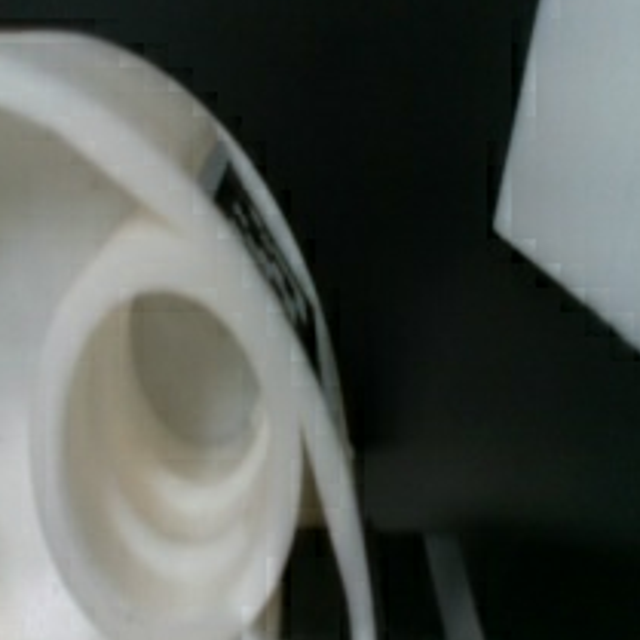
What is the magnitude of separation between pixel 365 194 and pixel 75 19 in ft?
0.165

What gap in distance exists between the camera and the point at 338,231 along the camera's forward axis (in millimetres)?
87

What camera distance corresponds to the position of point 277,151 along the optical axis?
0.083m

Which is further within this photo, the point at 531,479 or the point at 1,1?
the point at 531,479

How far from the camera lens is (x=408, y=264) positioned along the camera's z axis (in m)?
0.089

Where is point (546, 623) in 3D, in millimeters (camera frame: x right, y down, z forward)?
(50, 38, 108)

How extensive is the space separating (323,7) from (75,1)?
3.9 centimetres

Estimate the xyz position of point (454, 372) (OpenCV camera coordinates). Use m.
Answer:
(0.026, 0.006, 0.095)

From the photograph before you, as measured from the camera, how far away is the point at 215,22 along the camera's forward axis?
3.09 inches

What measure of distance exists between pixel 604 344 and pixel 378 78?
0.055 meters

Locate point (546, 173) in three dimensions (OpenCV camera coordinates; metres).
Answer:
(0.040, -0.014, 0.085)

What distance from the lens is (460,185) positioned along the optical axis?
0.088 m

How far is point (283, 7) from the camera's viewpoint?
7.9cm

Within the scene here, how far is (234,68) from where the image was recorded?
0.080 metres

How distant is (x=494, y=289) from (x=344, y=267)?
2.9 centimetres

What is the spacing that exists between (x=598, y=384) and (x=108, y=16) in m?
0.099

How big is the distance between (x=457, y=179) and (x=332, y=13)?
1.10 inches

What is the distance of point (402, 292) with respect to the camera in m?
0.090

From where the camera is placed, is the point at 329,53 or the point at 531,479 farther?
the point at 531,479

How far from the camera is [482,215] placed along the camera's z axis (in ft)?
0.292
